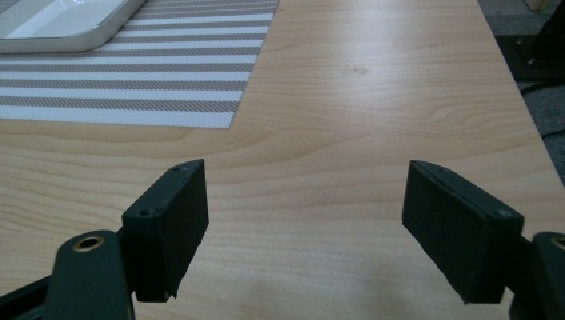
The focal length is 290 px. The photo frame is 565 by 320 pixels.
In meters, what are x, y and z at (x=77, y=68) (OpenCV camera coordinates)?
(-0.184, -0.082, 0.259)

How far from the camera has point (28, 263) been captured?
14.7cm

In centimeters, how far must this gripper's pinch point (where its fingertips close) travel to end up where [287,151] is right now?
5.9

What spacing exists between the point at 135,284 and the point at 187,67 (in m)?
0.203

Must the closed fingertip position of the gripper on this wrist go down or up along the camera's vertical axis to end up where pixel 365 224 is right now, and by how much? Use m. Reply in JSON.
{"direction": "down", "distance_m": 0.024}

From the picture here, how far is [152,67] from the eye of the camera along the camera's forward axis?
24.3 cm

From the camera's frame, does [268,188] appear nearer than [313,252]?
No

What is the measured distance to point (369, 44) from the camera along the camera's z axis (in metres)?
0.223

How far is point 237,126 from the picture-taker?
18.8 centimetres

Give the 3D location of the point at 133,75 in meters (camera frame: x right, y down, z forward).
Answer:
(-0.123, -0.070, 0.240)

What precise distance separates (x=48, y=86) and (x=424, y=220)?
0.304 meters

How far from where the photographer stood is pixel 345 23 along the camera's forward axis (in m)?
0.247

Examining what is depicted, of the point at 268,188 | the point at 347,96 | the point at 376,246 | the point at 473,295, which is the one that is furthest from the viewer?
the point at 347,96

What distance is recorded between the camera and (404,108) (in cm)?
17.8

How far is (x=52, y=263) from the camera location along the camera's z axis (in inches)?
5.83

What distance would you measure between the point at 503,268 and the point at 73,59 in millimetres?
341

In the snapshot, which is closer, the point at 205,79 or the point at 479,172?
the point at 479,172

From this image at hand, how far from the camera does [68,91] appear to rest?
0.238 meters

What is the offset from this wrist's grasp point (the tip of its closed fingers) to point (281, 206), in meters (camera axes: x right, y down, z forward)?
(-0.009, 0.017, 0.036)

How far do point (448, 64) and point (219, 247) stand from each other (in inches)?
7.44

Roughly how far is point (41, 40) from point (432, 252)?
347 millimetres

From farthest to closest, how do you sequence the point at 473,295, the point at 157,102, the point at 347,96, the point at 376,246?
the point at 157,102, the point at 347,96, the point at 376,246, the point at 473,295

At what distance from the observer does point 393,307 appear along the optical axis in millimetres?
115

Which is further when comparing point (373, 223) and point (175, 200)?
point (373, 223)

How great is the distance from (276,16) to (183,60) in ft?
0.315

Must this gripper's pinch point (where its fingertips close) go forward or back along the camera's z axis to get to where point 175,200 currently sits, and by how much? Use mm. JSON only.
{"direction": "back", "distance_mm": 40}

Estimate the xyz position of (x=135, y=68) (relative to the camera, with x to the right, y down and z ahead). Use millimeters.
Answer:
(-125, -78, 246)
